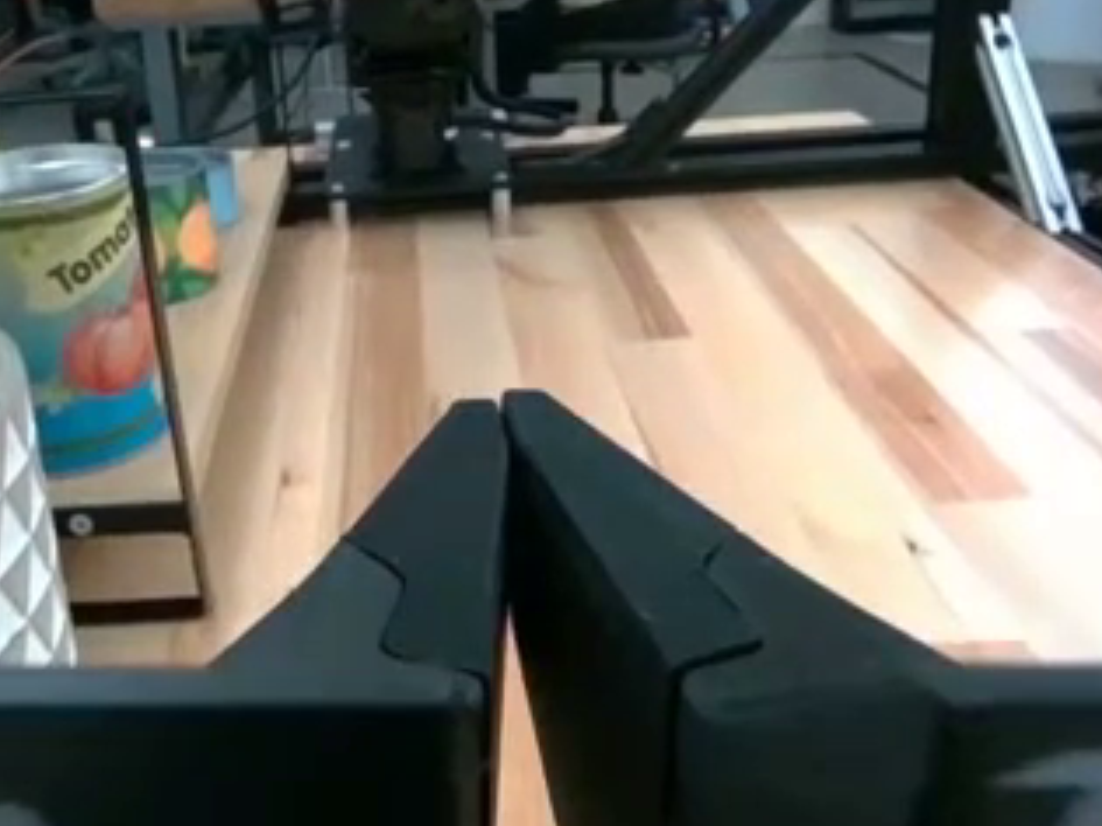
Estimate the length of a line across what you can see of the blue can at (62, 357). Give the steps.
Actual size: about 11.0 cm
Endpoints: (22, 151), (85, 470)
Apparent size = sqrt((85 - 22)^2 + (470 - 151)^2) = 325 px
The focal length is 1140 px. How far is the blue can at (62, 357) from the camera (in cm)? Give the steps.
Depth = focal length * actual size / apparent size = 1140 * 11.0 / 325 = 38.6 cm
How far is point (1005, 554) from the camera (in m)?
0.384
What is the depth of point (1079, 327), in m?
0.539
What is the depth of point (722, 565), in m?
0.070
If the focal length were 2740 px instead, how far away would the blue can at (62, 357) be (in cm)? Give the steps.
Depth = focal length * actual size / apparent size = 2740 * 11.0 / 325 = 92.7 cm
